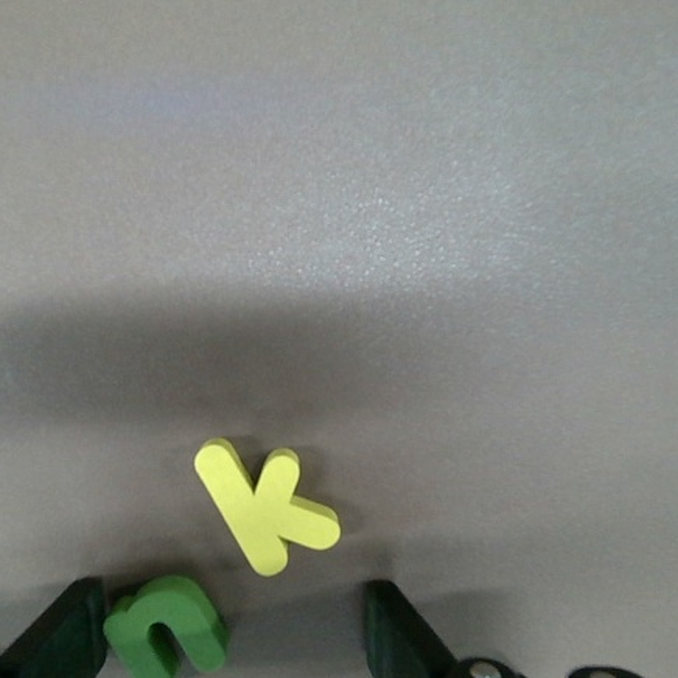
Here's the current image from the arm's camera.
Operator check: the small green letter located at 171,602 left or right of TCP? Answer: left
